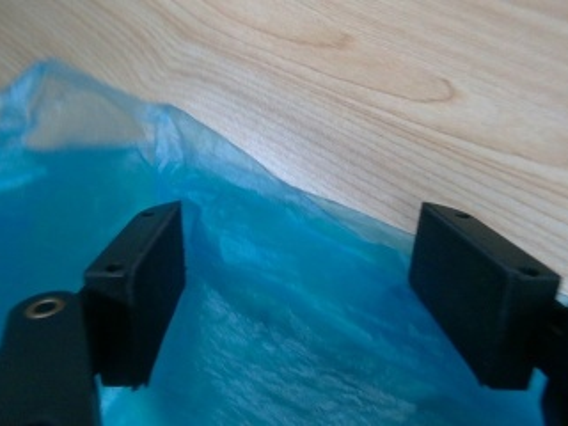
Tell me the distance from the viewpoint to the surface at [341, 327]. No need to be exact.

It's roughly 10cm from the lens.

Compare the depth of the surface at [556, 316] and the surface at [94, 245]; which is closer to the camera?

The surface at [556, 316] is closer to the camera.

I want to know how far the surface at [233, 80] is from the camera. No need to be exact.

I'd say 14cm.

